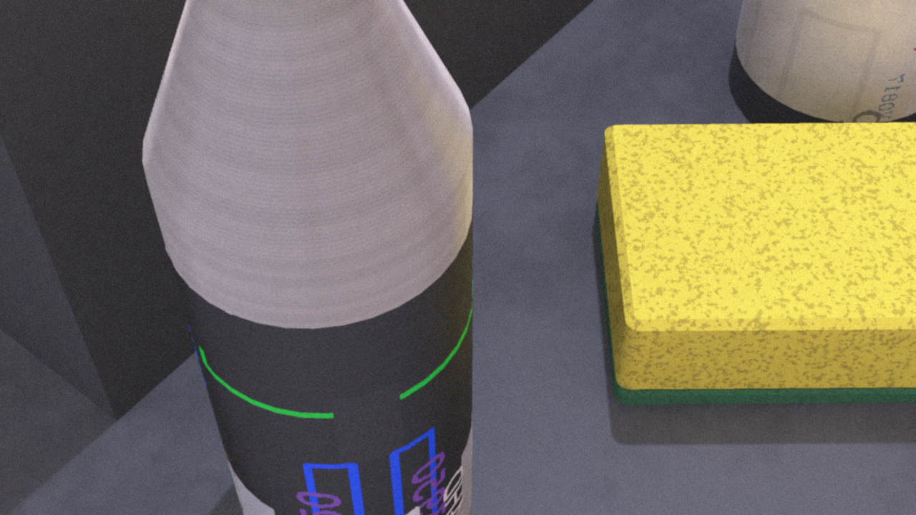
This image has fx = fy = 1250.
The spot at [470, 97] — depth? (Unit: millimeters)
390 millimeters
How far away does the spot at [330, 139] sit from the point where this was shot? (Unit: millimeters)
186 millimeters
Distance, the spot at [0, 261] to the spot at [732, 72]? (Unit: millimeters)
226 millimeters
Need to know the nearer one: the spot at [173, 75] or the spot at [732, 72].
the spot at [173, 75]
